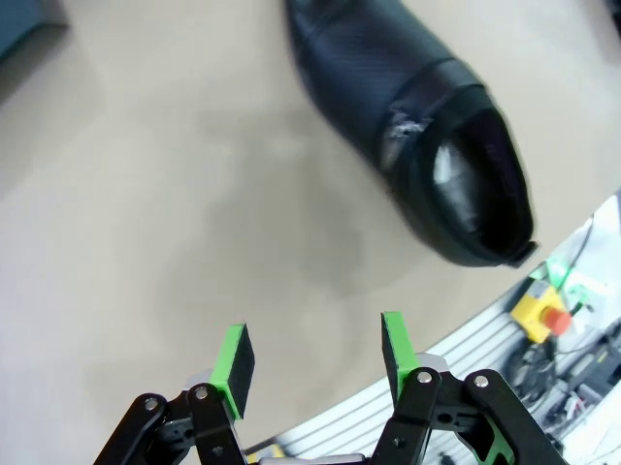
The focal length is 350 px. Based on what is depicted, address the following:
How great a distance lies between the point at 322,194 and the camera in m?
0.266

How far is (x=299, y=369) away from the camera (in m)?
0.296

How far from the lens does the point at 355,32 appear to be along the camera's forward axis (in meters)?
0.201

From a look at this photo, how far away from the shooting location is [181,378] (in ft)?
0.899

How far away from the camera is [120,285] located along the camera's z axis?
247mm

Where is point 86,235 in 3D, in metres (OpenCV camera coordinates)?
(-0.175, -0.002, 0.233)

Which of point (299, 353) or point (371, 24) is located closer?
point (371, 24)

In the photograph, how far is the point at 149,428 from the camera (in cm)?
8.4

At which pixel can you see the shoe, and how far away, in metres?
(417, 145), 0.191 metres

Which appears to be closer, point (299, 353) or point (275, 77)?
point (275, 77)

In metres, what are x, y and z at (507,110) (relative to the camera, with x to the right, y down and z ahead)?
(0.184, -0.121, 0.286)

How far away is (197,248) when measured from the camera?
255mm

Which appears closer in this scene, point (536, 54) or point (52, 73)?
point (52, 73)

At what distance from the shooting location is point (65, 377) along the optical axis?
0.817 ft

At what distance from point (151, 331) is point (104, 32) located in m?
0.242

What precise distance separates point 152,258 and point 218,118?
115mm

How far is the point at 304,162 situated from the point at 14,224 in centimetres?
24.8

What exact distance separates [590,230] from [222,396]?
25.51 inches
